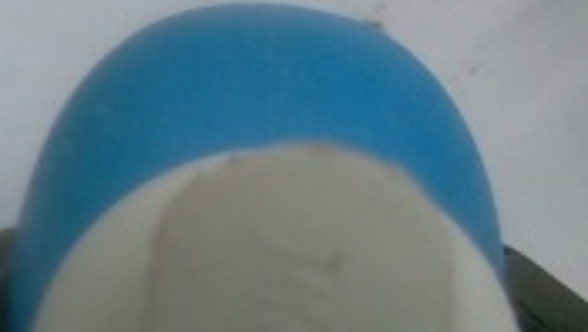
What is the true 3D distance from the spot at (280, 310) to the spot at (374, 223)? Approximately 1.1 cm.
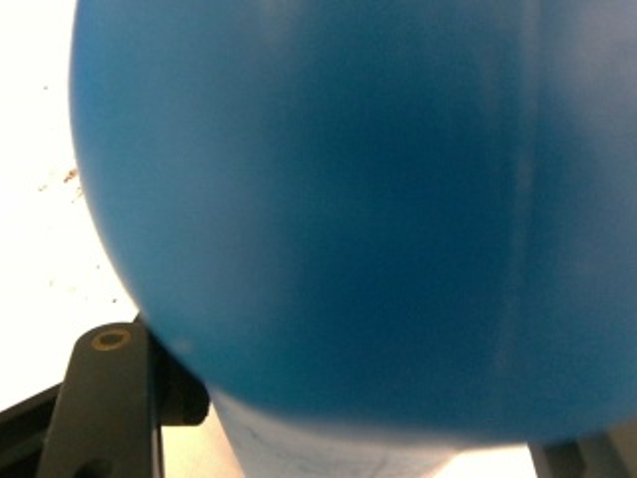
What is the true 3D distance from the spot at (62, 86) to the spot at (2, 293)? Approximately 15.1 cm.
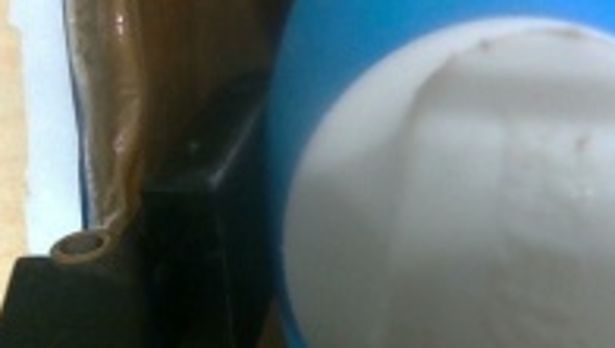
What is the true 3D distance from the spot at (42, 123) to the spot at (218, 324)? Approximately 22.2 cm.
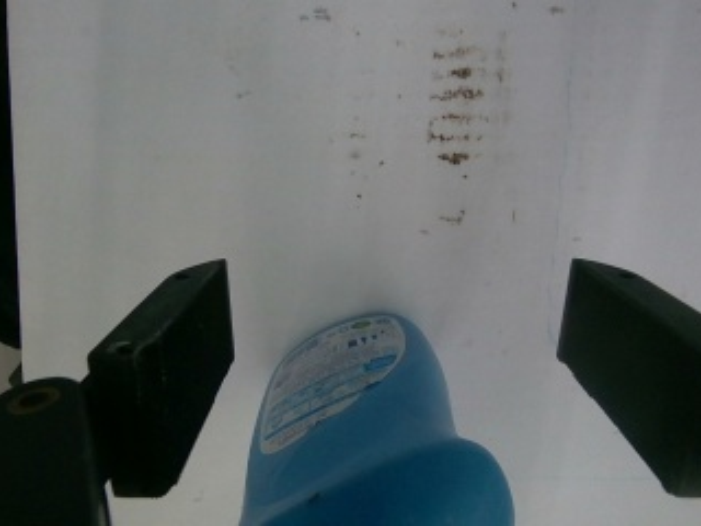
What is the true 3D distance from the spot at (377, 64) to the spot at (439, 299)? Approximately 13.2 cm.
